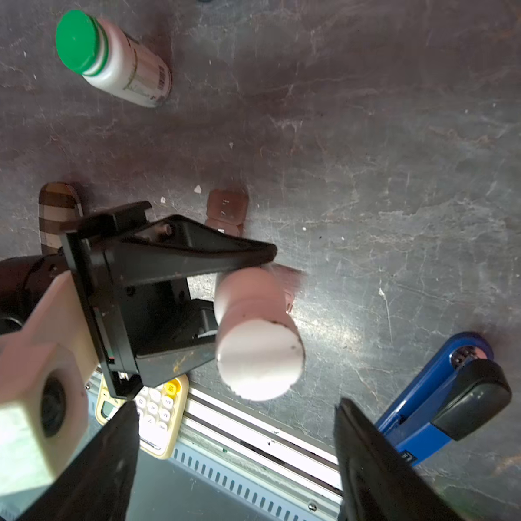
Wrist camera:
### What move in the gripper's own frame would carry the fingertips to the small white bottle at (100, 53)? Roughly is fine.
Travel 102 millimetres to the left, 116 millimetres up and 212 millimetres forward.

